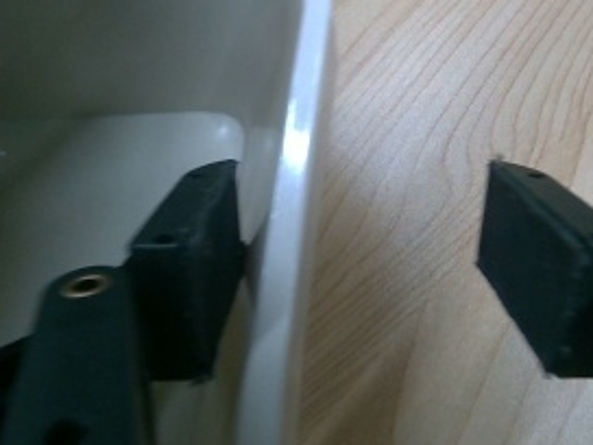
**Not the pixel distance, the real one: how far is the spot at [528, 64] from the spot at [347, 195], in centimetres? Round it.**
They're about 8 cm apart.

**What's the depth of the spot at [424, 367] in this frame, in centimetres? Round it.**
That's 13 cm.

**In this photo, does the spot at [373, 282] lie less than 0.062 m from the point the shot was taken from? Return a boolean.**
false

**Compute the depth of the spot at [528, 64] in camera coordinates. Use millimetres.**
It's about 156 mm away.

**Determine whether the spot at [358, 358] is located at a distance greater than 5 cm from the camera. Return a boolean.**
true

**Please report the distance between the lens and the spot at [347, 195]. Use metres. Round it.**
Maybe 0.15 m.

